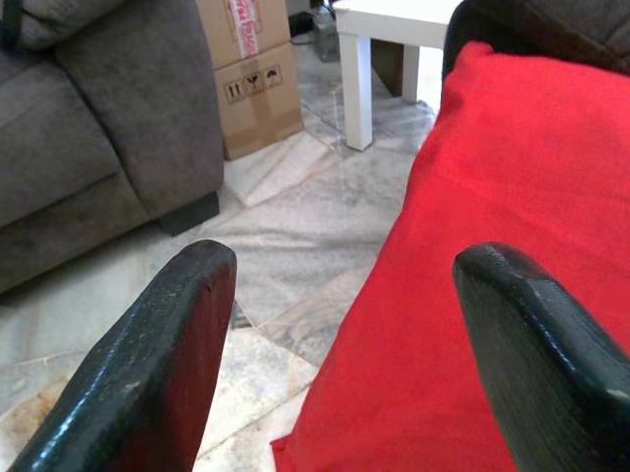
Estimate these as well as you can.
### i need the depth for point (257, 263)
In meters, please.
0.794 meters.

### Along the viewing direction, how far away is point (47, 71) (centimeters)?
56.7 centimeters from the camera.

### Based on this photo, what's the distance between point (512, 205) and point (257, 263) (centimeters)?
Roughly 57.8 centimeters in a straight line.

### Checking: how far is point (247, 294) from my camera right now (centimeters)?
74.8 centimeters or so.

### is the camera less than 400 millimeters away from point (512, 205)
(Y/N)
Y

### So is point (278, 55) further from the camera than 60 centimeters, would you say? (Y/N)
Y

